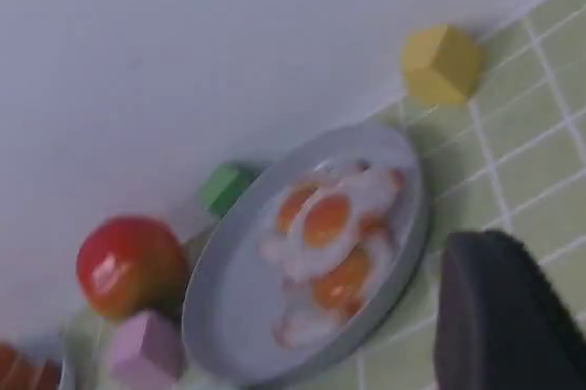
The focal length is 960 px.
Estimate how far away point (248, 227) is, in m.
0.64
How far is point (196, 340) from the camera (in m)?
0.58
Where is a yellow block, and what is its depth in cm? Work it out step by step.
Position in the image: (443, 55)
Edges: (401, 65), (481, 65)
Span in the image = 481 − 401 = 80 px
Real span ≈ 4.6 cm
Distance from the camera = focal length × real span / span in the image = 960 × 4.6 / 80 = 55.2 cm
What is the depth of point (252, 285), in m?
0.59
